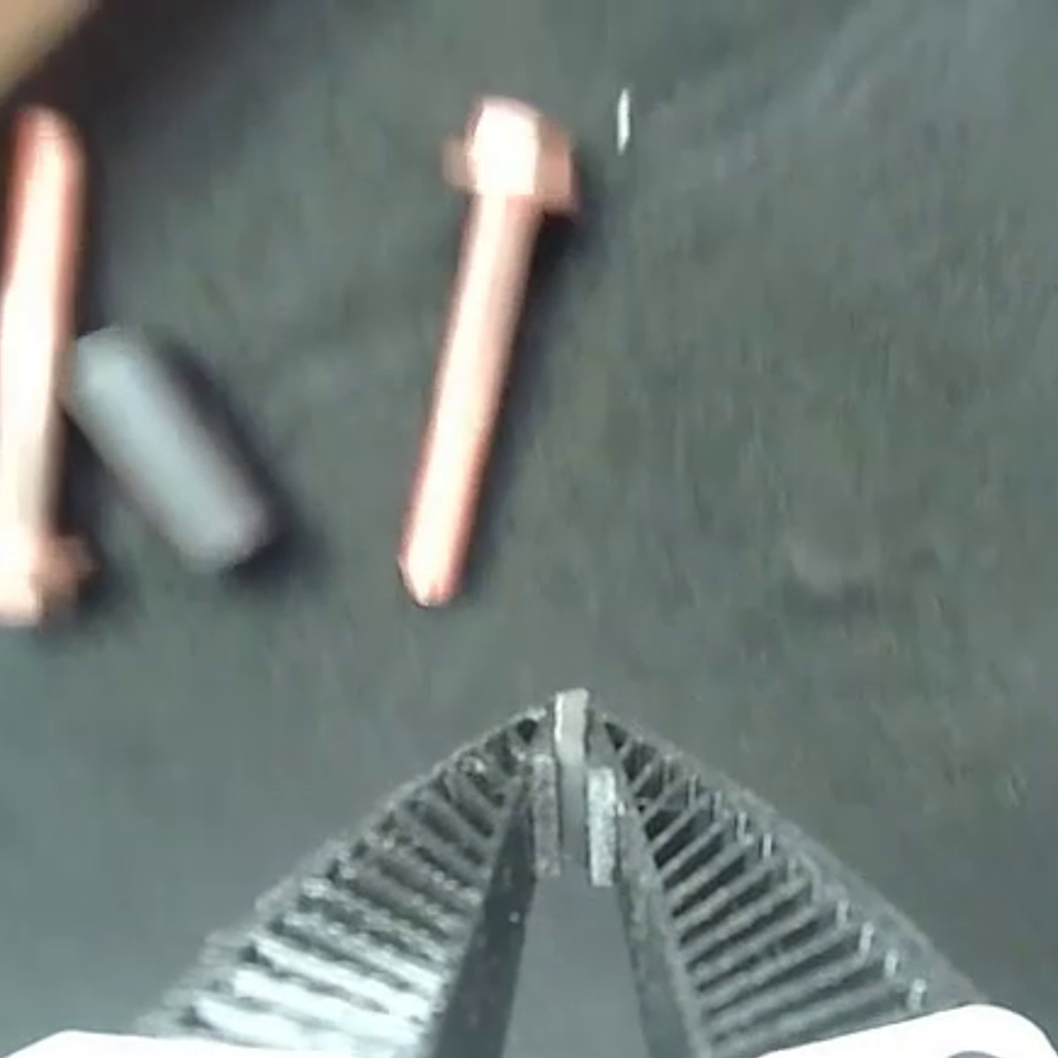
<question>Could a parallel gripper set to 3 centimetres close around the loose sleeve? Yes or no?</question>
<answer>Yes</answer>
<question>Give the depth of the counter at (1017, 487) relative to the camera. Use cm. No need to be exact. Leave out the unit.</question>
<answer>18</answer>
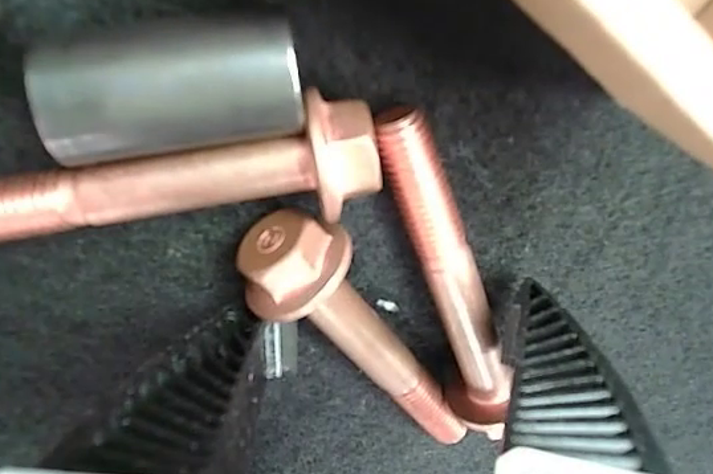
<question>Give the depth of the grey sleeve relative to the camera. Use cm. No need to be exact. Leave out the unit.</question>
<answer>9</answer>
